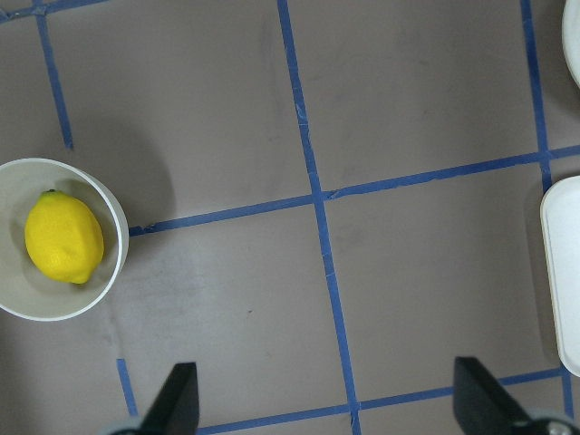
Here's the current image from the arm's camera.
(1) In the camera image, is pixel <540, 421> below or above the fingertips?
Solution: below
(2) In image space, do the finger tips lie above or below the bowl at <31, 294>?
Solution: below
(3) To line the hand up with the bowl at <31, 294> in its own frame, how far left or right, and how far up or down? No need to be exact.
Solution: left 27 centimeters / down 5 centimeters
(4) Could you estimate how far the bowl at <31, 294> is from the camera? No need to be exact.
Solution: 41 centimeters
